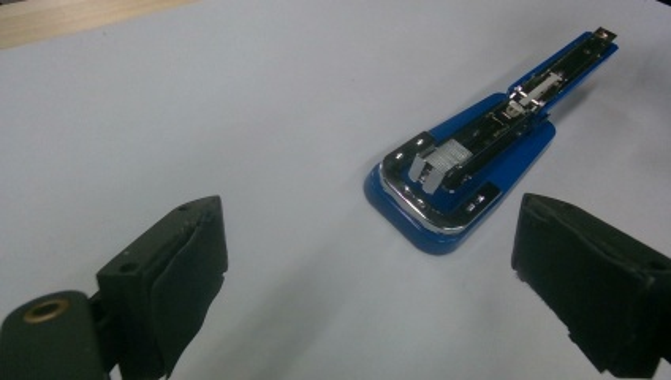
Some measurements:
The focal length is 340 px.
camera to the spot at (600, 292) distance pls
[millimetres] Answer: approximately 66mm
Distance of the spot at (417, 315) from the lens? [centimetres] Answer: approximately 14.8cm
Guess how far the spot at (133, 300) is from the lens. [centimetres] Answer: approximately 6.1cm
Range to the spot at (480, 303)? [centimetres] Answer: approximately 15.5cm
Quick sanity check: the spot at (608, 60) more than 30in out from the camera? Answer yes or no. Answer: no
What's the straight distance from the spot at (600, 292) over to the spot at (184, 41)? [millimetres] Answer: approximately 264mm
